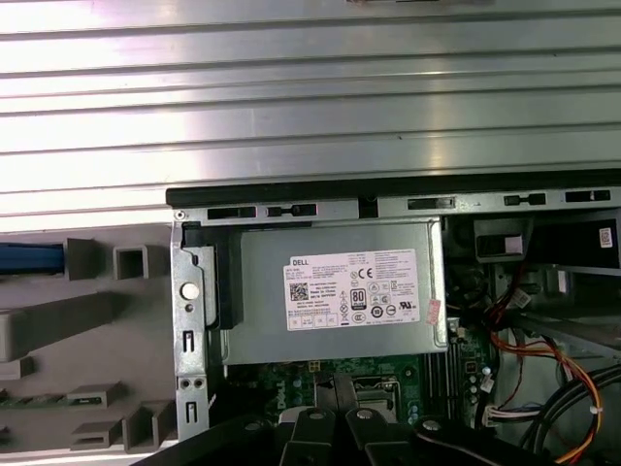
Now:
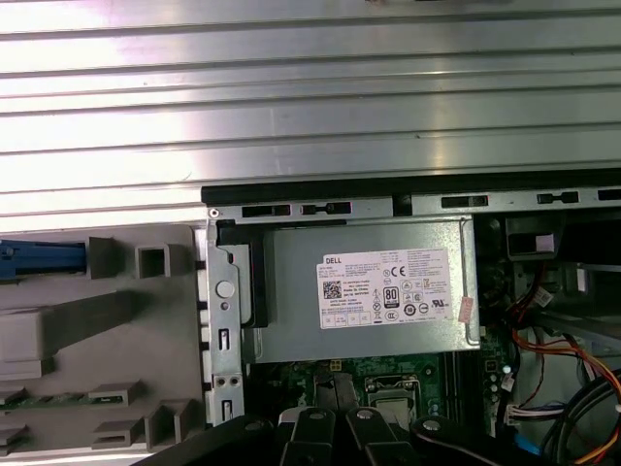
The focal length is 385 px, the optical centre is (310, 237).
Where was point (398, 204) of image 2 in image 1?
[364, 206]
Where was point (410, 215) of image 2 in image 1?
[377, 216]
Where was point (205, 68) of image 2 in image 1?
[186, 69]
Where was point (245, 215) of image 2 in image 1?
[210, 216]
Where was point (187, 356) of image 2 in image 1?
[168, 358]
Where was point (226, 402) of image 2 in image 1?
[190, 404]
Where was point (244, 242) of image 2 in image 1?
[209, 244]
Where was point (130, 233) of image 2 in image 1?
[110, 234]
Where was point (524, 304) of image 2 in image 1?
[502, 305]
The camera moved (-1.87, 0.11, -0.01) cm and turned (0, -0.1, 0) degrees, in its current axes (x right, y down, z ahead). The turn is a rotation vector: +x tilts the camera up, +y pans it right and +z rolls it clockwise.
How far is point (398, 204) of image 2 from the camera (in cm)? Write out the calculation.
Match in image 1: (364, 206)
Lens distortion: small
With the camera's turn undone = (364, 206) rotated by (0, 0.1, 0) degrees = (365, 206)
Shift in x = 365 - 398 = -33 px
Pixels from centre = 365 - 310 = 55 px
Depth = (focal length · move right - pixels from centre · move ahead) / shift = (385 · (-1.87) - 55 · (-0.01)) / (-33) = (-719.95 - (-0.55)) / (-33) = -719.4 / (-33) = 21.8 cm
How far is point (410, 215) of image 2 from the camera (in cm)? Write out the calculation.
Match in image 1: (377, 216)
Lens distortion: small
With the camera's turn undone = (377, 216) rotated by (0, 0.1, 0) degrees = (378, 216)
Shift in x = 378 - 410 = -32 px
Pixels from centre = 378 - 310 = 68 px
Depth = (focal length · move right - pixels from centre · move ahead) / shift = (385 · (-1.87) - 68 · (-0.01)) / (-32) = (-719.95 - (-0.68)) / (-32) = -719.27 / (-32) = 22.5 cm
